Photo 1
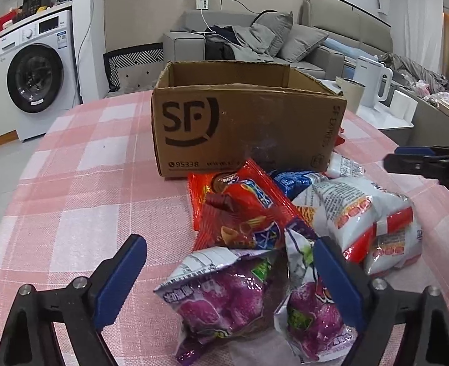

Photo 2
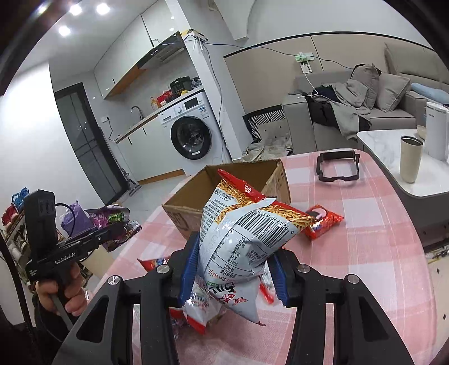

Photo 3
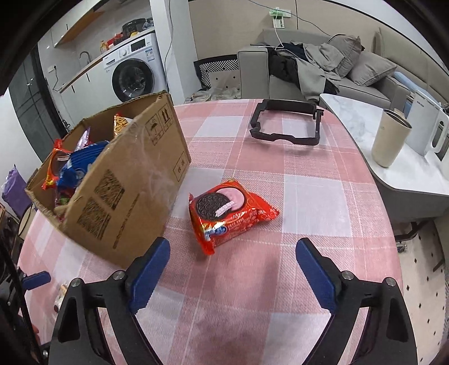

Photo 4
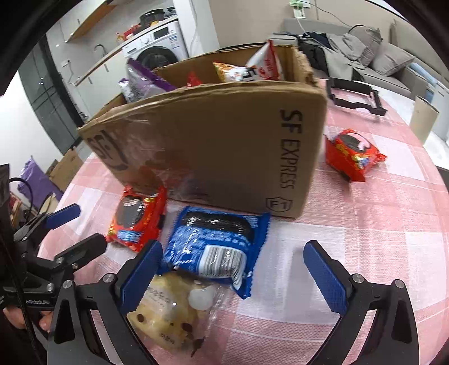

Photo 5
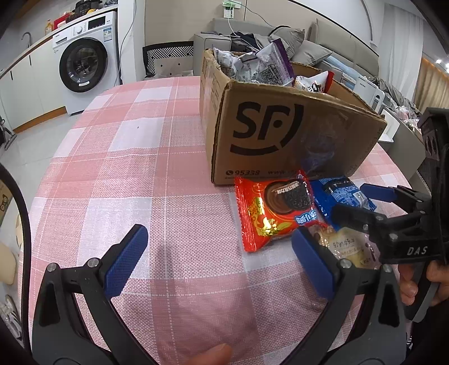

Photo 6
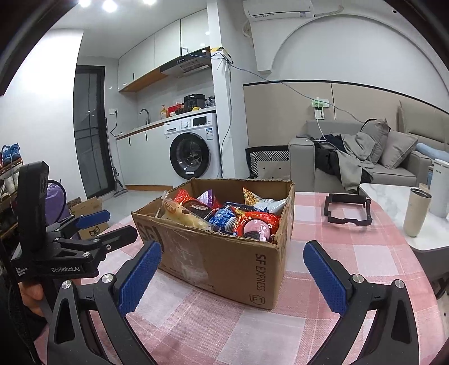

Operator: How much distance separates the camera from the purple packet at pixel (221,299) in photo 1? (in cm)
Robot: 12.9
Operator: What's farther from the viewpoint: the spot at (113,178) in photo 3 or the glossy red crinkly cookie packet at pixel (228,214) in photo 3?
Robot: glossy red crinkly cookie packet at pixel (228,214) in photo 3
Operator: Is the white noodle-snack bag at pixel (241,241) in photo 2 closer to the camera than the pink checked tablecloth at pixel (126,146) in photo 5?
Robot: yes
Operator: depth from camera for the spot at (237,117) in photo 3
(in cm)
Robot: 35.5
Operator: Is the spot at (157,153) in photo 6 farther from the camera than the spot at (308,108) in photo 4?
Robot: yes
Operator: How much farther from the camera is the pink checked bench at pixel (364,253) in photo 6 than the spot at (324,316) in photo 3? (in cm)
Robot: 13.1
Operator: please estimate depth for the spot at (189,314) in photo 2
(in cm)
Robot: 17.8
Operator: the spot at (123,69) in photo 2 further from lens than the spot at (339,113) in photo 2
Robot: yes
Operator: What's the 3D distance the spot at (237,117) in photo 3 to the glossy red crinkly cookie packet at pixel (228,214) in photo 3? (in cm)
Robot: 26.7
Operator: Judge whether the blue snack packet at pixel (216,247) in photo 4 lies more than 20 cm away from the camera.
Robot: no
